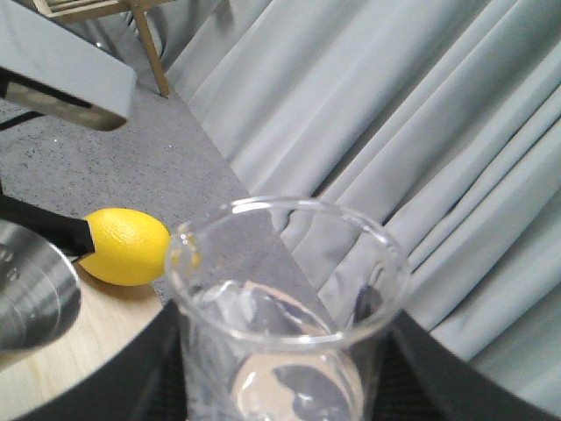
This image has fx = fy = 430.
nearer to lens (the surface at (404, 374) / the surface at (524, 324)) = The surface at (404, 374).
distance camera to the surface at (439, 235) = 0.578 m.
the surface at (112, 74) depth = 0.151 m.
